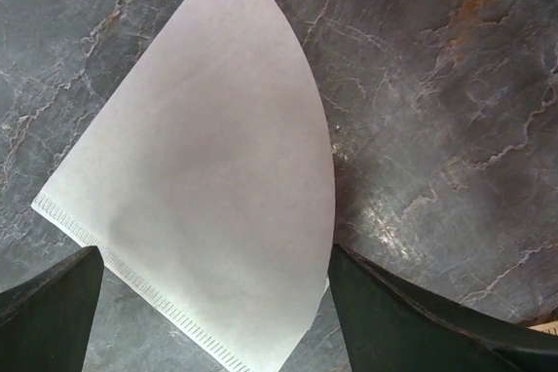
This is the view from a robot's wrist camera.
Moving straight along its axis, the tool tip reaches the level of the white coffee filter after twenty-eight millimetres.
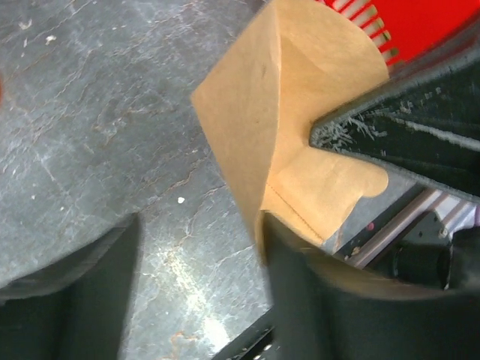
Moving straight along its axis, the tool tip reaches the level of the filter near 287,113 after forty-two millimetres.
